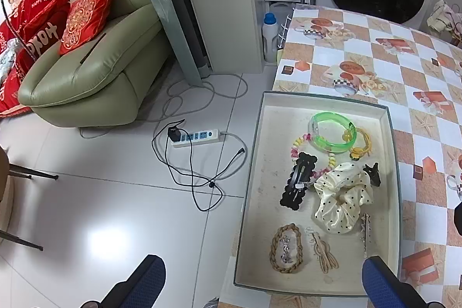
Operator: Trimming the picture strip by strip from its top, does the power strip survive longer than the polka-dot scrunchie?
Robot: No.
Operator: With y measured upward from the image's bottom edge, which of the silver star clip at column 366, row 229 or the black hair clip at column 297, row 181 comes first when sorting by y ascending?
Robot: The silver star clip.
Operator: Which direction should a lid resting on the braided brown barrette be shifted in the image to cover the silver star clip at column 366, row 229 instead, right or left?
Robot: Right.
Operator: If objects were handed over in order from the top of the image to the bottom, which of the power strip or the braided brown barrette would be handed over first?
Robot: The power strip.
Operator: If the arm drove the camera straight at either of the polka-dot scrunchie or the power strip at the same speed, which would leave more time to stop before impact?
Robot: The power strip.
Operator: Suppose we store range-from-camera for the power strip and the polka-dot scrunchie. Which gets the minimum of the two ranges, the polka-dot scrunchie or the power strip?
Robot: The polka-dot scrunchie.
